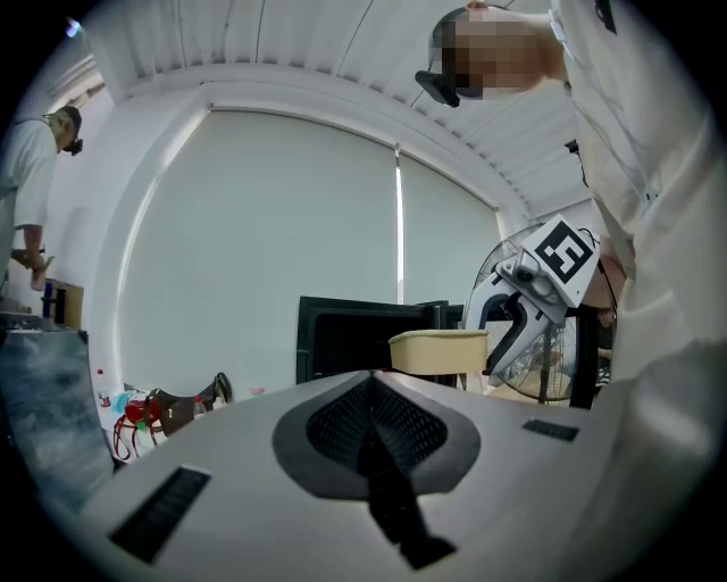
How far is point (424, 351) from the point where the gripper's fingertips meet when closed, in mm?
83

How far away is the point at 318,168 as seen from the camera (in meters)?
1.000

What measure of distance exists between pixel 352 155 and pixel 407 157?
57.4 centimetres

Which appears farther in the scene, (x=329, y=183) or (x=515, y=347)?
(x=329, y=183)

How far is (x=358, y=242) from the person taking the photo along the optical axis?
1.049 m

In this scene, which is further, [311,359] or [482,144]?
[482,144]

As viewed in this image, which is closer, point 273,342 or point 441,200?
point 273,342

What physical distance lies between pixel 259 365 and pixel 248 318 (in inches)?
9.61

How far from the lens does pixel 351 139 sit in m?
1.140

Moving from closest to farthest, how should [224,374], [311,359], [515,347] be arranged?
[515,347] → [311,359] → [224,374]

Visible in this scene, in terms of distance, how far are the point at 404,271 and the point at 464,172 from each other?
146.6cm

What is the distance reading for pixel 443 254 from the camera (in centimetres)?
134.6

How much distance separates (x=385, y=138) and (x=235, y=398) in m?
2.128

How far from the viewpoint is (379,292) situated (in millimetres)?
1068

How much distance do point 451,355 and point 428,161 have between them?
1891 millimetres

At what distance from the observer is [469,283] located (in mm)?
1452

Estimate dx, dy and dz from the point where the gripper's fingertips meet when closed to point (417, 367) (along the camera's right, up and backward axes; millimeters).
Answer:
(47, -31, -60)

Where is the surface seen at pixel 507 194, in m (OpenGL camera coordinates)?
(1.948, 1.295, -1.790)

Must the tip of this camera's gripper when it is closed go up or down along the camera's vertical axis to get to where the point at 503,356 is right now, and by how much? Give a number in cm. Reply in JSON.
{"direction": "down", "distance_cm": 2.5}

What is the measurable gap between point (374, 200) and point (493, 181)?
1.778m

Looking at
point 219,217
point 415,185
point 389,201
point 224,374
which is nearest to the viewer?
point 224,374

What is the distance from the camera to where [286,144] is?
3.040 ft

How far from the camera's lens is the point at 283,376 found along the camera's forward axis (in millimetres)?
788

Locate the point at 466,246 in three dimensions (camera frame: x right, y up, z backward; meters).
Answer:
(0.974, 0.414, -1.499)

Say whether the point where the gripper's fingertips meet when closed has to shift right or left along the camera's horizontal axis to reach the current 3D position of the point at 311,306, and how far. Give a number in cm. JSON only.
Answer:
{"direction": "left", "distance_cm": 11.8}

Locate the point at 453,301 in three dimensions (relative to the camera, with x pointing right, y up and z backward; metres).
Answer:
(0.733, -0.108, -1.333)

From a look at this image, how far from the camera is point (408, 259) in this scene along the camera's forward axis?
1.189m
